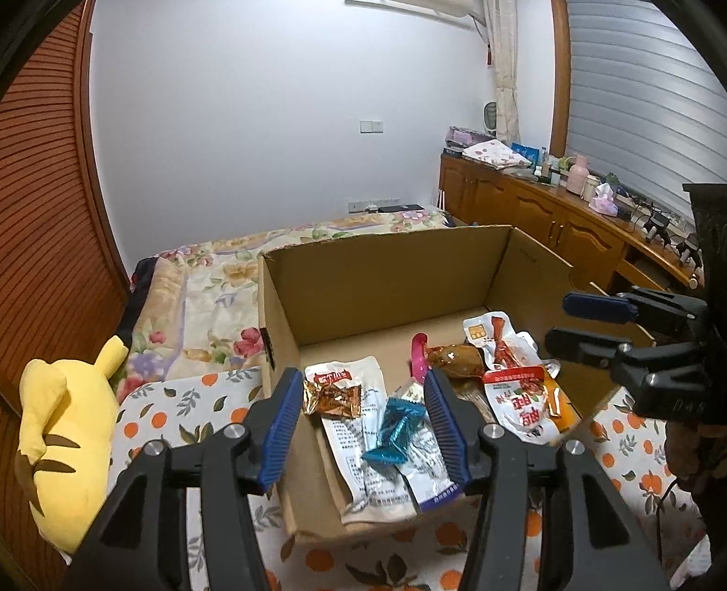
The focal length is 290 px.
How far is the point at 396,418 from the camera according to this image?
214 mm

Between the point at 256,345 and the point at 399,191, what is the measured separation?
179.2 cm

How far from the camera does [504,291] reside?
1.144 ft

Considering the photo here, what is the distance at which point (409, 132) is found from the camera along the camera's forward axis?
1.860 meters

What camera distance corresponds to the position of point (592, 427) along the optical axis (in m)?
0.217

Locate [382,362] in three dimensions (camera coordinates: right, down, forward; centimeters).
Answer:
(2.1, 7.3, 30.6)

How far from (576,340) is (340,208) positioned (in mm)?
2053

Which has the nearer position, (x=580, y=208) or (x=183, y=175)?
(x=580, y=208)

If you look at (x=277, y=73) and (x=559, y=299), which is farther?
(x=277, y=73)

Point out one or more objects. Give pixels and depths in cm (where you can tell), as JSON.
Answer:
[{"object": "long white packet", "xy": [362, 434], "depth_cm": 22.1}, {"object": "teal-wrapped candy", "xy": [394, 433], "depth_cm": 20.0}, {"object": "gold-foil candy", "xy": [331, 398], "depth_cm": 23.8}, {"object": "orange-print cloth", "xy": [189, 411], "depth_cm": 24.2}, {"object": "yellow plush toy", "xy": [62, 430]}, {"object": "open cardboard box", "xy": [380, 289], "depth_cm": 31.7}]

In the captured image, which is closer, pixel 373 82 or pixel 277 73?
pixel 277 73

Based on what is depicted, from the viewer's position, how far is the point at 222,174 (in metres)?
1.596

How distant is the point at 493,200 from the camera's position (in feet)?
5.439

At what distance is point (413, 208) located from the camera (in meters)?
2.142

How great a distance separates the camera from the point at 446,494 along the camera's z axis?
0.578ft

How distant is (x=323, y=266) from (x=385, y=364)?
0.123 m

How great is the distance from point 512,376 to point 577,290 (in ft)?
0.383

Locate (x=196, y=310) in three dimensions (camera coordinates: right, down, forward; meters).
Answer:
(-0.509, 0.045, 0.773)
